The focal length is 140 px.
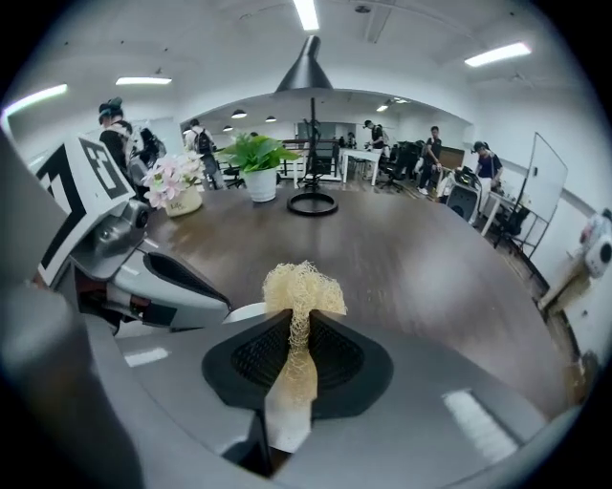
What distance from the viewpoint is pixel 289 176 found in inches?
127.02

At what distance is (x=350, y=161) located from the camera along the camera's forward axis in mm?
3433

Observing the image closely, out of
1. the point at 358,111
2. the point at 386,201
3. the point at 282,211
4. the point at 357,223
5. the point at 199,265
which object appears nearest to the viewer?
the point at 199,265

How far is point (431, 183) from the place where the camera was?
283.2 centimetres

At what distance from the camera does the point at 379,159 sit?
288.7 centimetres

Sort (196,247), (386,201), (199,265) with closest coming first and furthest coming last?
1. (199,265)
2. (196,247)
3. (386,201)

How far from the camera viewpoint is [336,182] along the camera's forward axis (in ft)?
10.314

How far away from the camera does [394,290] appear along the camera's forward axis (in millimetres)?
169

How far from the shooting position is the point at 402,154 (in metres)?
2.442

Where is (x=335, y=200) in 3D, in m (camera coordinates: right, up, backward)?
(0.082, 0.114, -0.380)

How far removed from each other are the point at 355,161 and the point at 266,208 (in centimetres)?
390.8

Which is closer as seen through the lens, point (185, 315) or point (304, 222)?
point (185, 315)

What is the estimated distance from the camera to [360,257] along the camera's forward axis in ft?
0.728

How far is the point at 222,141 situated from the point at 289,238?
18.192 feet

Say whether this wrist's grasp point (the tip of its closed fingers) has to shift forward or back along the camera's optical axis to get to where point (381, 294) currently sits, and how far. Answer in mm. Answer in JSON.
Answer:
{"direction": "forward", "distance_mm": 60}

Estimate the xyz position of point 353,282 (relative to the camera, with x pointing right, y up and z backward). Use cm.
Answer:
(6.5, -5.4, -18.5)

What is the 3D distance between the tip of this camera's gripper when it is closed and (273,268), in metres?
0.108

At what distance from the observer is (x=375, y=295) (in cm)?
16.6

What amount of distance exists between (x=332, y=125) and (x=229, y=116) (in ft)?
10.570

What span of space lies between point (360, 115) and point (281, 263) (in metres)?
4.968

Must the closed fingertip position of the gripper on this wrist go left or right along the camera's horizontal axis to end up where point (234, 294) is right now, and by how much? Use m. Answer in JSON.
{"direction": "left", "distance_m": 0.084}

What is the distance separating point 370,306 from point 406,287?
0.215 ft

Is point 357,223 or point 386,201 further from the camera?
point 386,201

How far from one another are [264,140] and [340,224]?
0.961ft

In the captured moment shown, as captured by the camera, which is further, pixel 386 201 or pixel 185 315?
pixel 386 201

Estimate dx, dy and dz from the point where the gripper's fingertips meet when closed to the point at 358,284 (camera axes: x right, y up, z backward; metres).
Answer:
(0.078, -0.003, -0.075)

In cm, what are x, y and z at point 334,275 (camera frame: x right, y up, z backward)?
(4.1, -4.7, -19.5)
